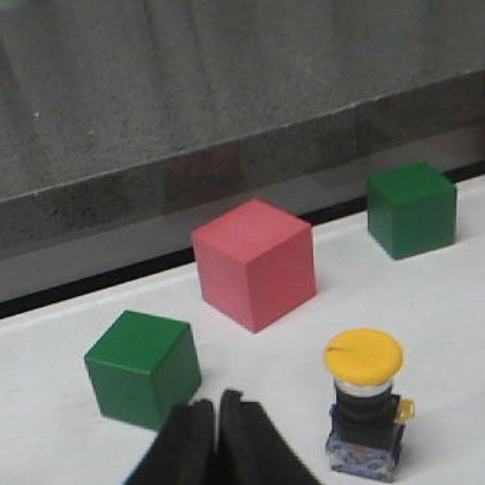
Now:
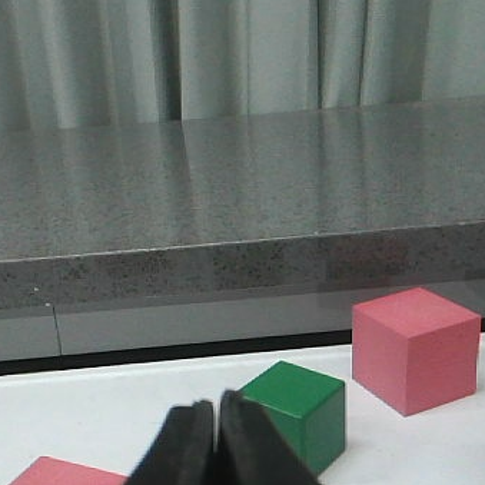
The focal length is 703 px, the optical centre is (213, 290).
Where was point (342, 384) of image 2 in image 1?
[187, 325]
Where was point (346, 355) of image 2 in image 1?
[195, 276]
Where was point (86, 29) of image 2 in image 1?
out of view
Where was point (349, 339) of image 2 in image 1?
[198, 256]
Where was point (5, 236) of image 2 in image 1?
out of view
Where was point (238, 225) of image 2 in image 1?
[61, 161]
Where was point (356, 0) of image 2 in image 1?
out of view
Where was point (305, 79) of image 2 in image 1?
out of view
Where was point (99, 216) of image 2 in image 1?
out of view
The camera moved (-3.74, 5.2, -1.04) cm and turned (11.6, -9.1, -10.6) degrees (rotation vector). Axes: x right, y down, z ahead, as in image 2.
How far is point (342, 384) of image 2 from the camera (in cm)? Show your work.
Same point in image 1: (187, 325)
Lens distortion: small
With the camera's turn undone = (187, 325) rotated by (-11.6, 9.1, 10.6) degrees = (280, 476)
Parallax in y = 476 - 384 = 92 px
Pixels from centre = 476 - 290 = 186 px
Depth = (focal length * move down - pixels from centre * move ahead) / parallax = (703 * 5.2 - 186 * (-1.04)) / 92 = (3655.6 - (-193.44)) / 92 = 3849.04 / 92 = 41.8 cm
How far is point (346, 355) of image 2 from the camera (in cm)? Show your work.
Same point in image 1: (195, 276)
Lens distortion: small
With the camera's turn undone = (195, 276) rotated by (-11.6, 9.1, 10.6) degrees = (297, 427)
Parallax in y = 427 - 355 = 72 px
Pixels from centre = 427 - 290 = 137 px
Depth = (focal length * move down - pixels from centre * move ahead) / parallax = (703 * 5.2 - 137 * (-1.04)) / 72 = (3655.6 - (-142.48)) / 72 = 3798.08 / 72 = 52.8 cm
